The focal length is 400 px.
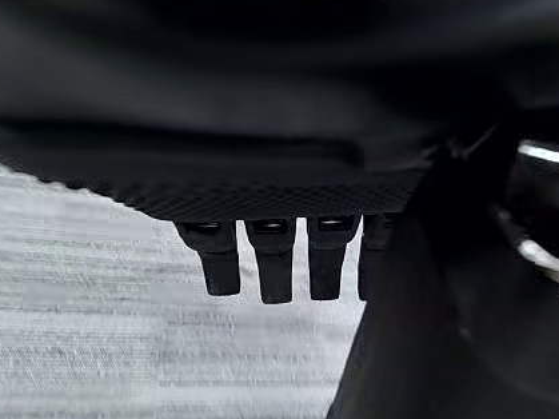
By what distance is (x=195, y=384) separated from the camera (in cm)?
47.0

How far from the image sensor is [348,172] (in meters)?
0.074

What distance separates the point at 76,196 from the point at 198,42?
53.8 centimetres

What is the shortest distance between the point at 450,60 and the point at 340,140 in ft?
0.060

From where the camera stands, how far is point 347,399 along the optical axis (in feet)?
0.259

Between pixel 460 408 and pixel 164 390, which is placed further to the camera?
pixel 164 390

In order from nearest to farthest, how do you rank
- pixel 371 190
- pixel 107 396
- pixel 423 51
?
pixel 423 51 < pixel 371 190 < pixel 107 396

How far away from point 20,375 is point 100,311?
0.341ft

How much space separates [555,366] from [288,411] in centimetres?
48.3

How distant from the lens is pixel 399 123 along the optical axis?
0.206ft

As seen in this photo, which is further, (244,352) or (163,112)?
(244,352)

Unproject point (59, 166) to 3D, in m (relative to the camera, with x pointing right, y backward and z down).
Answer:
(-0.037, -0.071, -0.007)

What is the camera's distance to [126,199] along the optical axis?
0.083m

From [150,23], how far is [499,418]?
0.072m

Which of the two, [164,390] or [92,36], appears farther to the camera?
[164,390]

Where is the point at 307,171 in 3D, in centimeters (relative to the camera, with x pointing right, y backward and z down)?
(0.5, -7.1, -0.6)

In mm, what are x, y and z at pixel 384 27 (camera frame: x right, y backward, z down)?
(13, -52, -22)

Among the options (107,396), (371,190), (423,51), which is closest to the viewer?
(423,51)

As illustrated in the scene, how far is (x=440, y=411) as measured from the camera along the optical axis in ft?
0.200

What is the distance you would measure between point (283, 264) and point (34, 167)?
0.093 metres

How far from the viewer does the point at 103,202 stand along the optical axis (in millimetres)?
536

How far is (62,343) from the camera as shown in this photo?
0.467 meters

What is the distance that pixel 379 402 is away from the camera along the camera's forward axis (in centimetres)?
7.0
